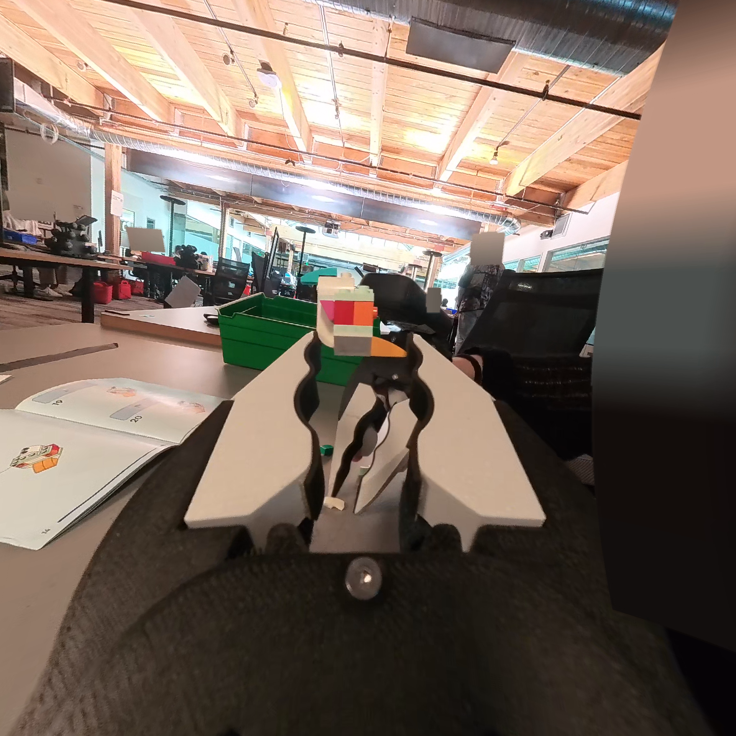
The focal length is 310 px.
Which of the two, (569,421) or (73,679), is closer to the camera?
(73,679)

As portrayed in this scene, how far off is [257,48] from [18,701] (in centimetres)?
466.4

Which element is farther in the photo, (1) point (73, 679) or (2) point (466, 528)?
(2) point (466, 528)

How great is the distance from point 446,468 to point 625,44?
125.40 inches

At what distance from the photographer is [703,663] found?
18.0cm

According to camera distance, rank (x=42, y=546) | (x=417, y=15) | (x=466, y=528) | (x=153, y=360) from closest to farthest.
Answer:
1. (x=466, y=528)
2. (x=42, y=546)
3. (x=153, y=360)
4. (x=417, y=15)

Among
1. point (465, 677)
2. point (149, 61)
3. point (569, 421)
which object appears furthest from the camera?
point (149, 61)

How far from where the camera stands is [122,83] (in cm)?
441.1

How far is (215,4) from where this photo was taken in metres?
3.193

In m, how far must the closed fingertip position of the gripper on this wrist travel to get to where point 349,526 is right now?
0.156

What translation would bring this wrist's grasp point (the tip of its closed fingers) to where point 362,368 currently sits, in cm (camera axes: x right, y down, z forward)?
(-0.5, 1.5, 14.6)

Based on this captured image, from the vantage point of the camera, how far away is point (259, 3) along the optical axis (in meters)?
2.879

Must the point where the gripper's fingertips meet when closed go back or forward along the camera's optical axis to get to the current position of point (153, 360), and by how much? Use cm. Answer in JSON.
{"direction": "forward", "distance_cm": 36.1}

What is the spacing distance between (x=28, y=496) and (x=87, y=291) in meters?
3.709

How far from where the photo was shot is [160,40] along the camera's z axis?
336.5 cm

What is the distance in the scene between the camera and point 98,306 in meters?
4.515

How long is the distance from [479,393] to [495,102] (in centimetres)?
454.8

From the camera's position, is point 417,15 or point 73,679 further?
point 417,15

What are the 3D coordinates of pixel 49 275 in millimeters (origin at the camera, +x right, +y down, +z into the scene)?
(-4533, -1317, 4392)

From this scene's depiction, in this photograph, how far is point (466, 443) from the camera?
80 millimetres

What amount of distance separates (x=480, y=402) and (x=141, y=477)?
270 mm

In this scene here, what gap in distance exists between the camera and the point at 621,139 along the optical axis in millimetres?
4116

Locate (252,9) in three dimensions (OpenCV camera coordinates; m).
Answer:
(-1.041, -3.221, 2.771)

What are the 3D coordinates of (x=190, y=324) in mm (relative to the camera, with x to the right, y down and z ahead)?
(-437, -107, 761)

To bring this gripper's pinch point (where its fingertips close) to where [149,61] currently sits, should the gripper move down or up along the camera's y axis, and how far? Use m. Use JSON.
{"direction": "up", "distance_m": 4.265}

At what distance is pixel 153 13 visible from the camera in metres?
3.197

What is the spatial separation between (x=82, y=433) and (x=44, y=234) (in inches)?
275.32
